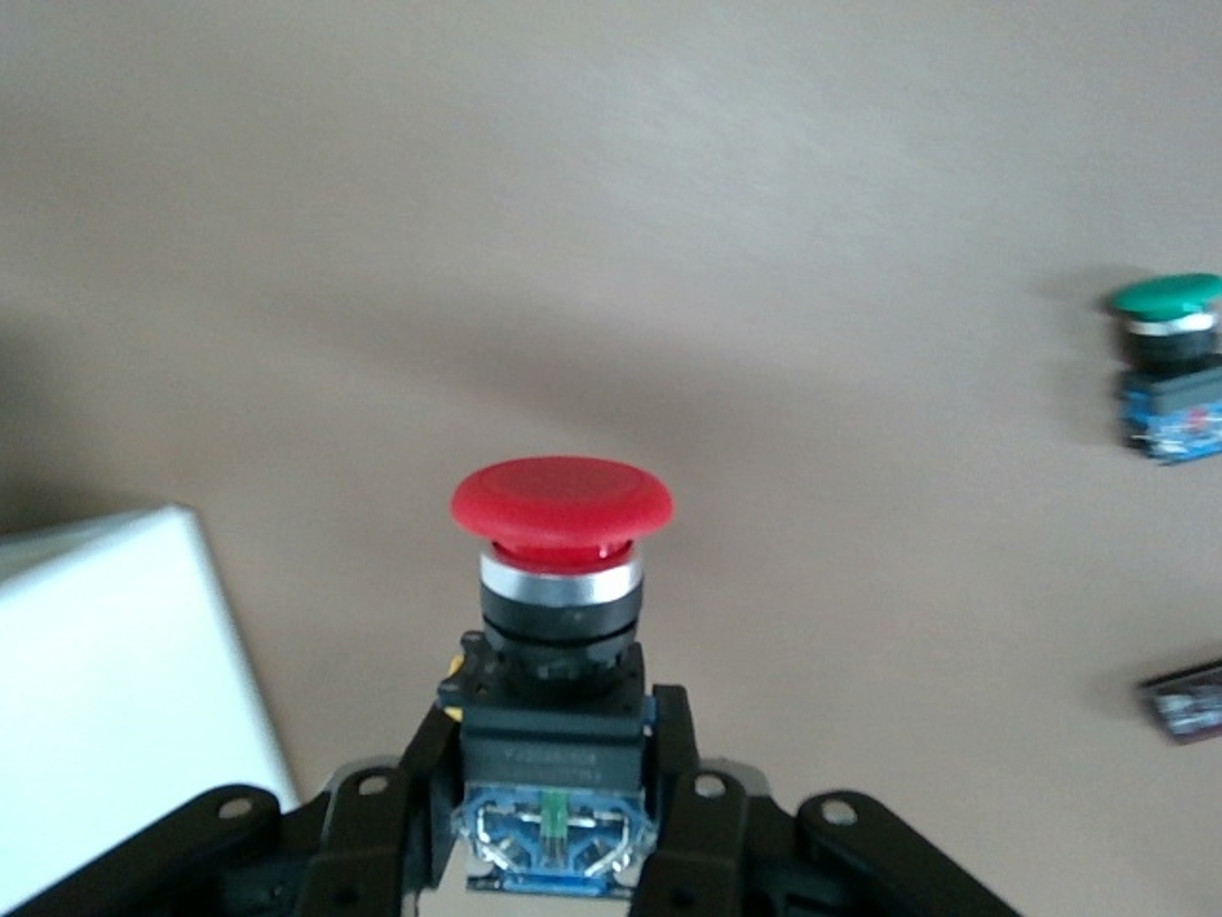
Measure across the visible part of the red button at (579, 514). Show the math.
Actual span ≈ 4.2 cm
Opposite edges: (453, 514), (671, 514)
Apparent span = 671 - 453 = 218 px
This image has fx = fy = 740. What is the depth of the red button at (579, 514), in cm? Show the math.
Depth = focal length × actual span / apparent span = 740 × 4.2 / 218 = 14.3 cm
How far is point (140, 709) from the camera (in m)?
0.351
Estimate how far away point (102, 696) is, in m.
0.331
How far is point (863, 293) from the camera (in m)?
0.345
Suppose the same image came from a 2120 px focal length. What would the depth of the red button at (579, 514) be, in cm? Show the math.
Depth = focal length × actual span / apparent span = 2120 × 4.2 / 218 = 40.8 cm
